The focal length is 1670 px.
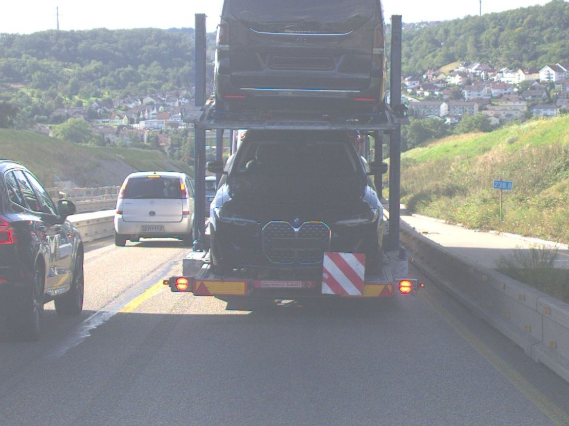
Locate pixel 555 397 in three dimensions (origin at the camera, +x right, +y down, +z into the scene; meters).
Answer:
(1.85, 1.25, 11.38)

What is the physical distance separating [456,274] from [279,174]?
5.38 meters

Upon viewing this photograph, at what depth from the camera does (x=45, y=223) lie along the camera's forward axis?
1473cm

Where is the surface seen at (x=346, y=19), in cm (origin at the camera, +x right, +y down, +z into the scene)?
(64, -199, 1726)

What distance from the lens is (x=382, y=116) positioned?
58.0ft

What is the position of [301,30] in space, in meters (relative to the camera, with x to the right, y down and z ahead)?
(0.17, -1.87, 17.21)

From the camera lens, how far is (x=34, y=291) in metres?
13.8

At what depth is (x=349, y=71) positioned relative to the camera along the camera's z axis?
56.9 ft

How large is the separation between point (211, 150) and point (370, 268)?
431 centimetres

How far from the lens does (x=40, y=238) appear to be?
1376cm

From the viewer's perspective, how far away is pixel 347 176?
17332mm

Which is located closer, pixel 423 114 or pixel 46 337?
pixel 46 337

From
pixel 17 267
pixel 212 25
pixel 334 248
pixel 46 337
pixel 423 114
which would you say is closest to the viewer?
pixel 17 267

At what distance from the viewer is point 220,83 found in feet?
67.3

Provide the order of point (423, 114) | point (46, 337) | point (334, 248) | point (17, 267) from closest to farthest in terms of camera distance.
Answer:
point (17, 267), point (46, 337), point (334, 248), point (423, 114)

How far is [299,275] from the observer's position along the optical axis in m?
19.5

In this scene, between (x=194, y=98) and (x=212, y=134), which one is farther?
(x=212, y=134)

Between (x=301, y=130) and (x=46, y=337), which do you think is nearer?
(x=46, y=337)

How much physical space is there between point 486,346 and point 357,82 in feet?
12.1

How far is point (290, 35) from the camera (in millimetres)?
17300

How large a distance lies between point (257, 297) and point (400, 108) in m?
2.80

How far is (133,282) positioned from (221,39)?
4.10m

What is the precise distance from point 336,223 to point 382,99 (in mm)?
1571
